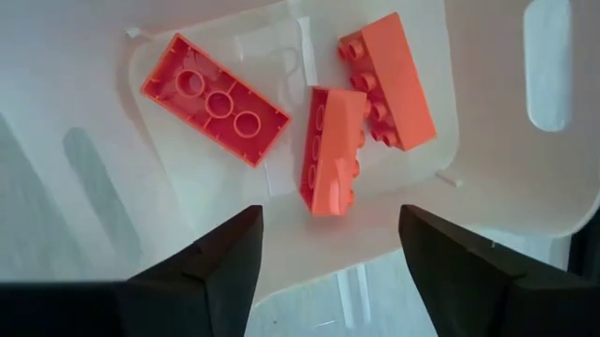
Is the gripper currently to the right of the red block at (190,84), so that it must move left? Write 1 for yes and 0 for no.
1

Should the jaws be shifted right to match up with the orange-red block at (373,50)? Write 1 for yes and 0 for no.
1

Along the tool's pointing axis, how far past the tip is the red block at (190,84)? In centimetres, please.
5.2

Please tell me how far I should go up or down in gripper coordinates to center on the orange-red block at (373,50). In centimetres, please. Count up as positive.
5.8

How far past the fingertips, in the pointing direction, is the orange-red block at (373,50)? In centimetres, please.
6.1

